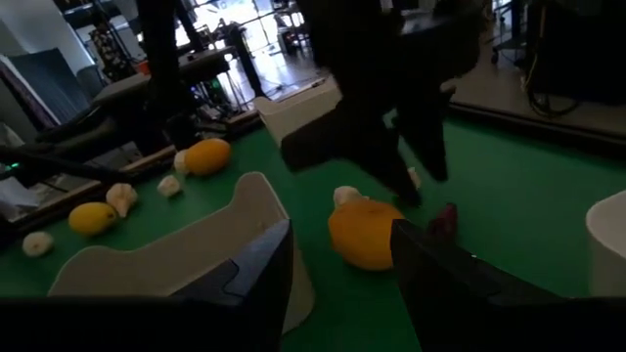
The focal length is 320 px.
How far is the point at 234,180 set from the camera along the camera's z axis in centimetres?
50.8

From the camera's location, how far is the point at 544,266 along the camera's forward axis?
0.221 m

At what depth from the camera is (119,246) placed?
0.440 meters

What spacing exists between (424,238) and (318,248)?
0.232 metres

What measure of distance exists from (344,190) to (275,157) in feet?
0.734

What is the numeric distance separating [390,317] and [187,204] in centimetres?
36.7

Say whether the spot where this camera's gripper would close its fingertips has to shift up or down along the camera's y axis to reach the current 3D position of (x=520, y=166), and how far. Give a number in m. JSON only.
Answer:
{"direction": "up", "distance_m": 0.030}

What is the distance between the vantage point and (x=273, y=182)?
46.0 centimetres

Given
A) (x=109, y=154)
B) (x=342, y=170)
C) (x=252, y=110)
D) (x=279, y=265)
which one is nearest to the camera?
(x=279, y=265)

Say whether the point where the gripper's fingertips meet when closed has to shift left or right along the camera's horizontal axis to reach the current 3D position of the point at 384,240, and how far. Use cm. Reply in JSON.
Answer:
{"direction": "right", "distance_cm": 4.1}

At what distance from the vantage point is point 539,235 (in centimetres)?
24.4

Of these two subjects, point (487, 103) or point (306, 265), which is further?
point (487, 103)

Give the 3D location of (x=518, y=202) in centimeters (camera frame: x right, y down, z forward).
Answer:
(18.0, 2.2, 27.9)

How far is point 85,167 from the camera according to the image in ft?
1.936

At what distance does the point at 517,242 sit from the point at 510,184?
0.080 m

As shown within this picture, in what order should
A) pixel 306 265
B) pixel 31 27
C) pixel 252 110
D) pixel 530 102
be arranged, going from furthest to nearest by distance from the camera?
pixel 31 27 → pixel 530 102 → pixel 252 110 → pixel 306 265

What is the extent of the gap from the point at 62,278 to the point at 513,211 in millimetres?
393

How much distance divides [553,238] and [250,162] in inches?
16.93

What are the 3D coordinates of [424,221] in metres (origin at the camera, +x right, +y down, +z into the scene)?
(0.102, 0.041, 0.298)

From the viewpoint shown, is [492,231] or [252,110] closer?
[492,231]

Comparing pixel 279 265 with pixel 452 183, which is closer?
pixel 279 265

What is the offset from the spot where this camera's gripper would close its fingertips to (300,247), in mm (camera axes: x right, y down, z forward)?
(-26, 52, 213)

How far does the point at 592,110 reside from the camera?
1700mm

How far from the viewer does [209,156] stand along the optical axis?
21.11 inches

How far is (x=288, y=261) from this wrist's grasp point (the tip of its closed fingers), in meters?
0.026

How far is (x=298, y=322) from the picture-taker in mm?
247

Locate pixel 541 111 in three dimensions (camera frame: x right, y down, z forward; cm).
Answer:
(132.6, -38.9, 184.8)
